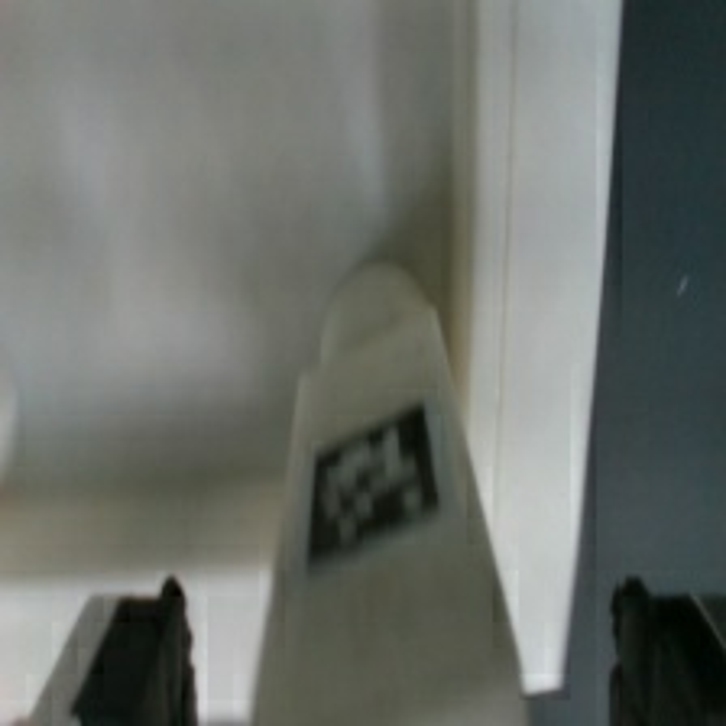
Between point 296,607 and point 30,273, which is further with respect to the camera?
point 30,273

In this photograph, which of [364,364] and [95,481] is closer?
[364,364]

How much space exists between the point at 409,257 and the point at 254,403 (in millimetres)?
49

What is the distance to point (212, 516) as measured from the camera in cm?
13.4

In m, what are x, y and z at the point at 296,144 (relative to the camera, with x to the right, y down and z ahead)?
(-0.018, -0.030, 0.128)

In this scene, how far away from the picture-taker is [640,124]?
132mm

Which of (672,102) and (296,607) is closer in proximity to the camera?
(296,607)

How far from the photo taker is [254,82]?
0.12 meters

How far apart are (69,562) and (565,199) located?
0.12 m

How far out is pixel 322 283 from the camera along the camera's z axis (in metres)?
0.14

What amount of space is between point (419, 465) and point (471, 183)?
42 millimetres

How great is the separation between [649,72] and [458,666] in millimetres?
109

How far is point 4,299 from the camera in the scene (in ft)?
0.44

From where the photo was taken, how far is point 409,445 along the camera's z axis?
3.38 inches

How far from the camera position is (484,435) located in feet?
0.39

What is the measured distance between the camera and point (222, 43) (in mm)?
122

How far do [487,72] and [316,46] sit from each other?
4.4 centimetres

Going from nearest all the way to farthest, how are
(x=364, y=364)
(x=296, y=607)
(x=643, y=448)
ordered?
(x=296, y=607)
(x=364, y=364)
(x=643, y=448)

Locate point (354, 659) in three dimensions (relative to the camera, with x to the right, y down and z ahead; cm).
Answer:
(-0.2, 2.2, 6.7)

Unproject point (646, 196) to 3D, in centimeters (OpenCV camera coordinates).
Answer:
(7.4, -2.4, 13.7)

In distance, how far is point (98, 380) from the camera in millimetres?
140

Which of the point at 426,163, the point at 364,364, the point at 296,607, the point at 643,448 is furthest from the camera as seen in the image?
the point at 643,448

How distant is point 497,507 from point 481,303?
3.0 cm
